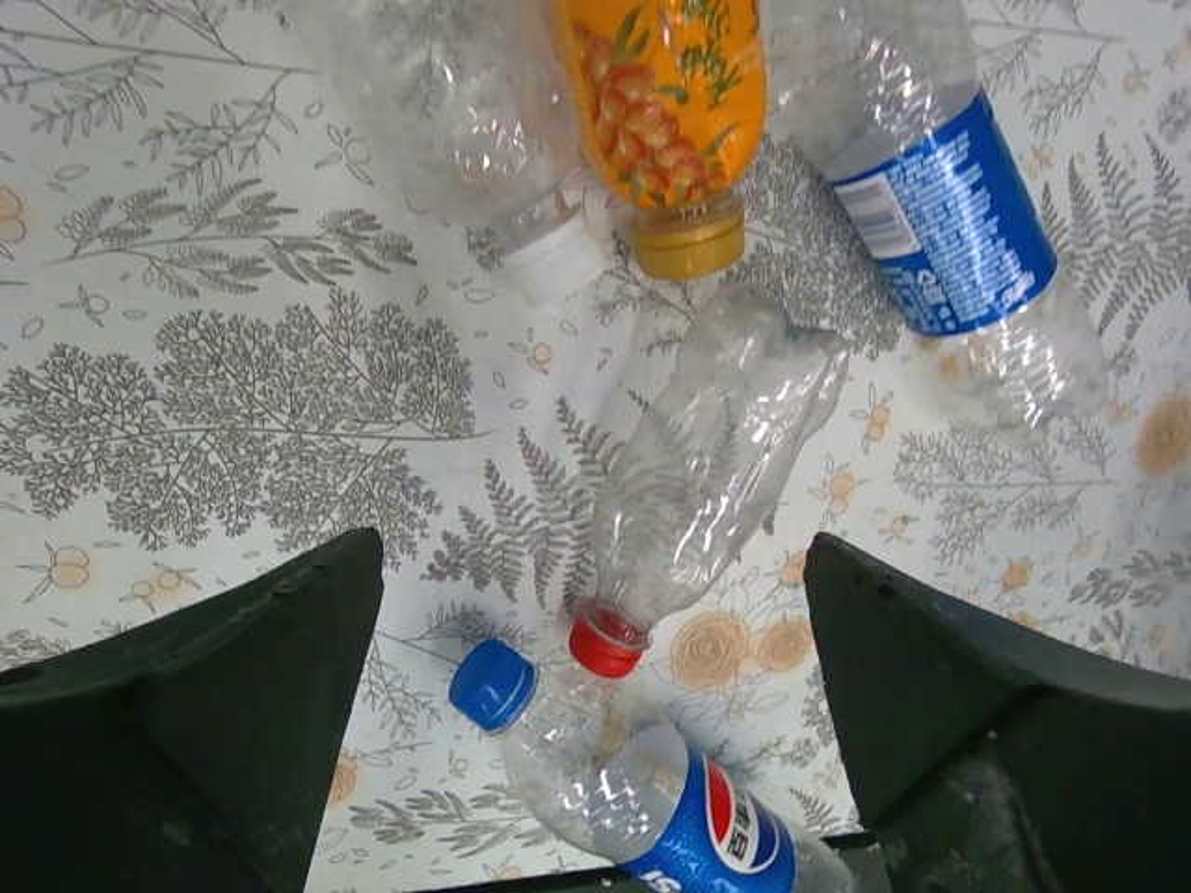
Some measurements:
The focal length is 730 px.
**To bring the blue cap at (x=494, y=679) to the Pepsi label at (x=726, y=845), should the robot move it toward the left or the right side of the image?**
right

**Starting at the Pepsi label in the picture, would you move down or up to reach the blue-labelled bottle at (x=879, y=97)?**
up

**In the robot's view, is the blue cap at (x=494, y=679) narrower than 0.45 in? Answer yes or no.**
no

**Pick the blue cap at (x=494, y=679) as your reference: is the blue-labelled bottle at (x=879, y=97) to the left or to the right in the frame?**
right

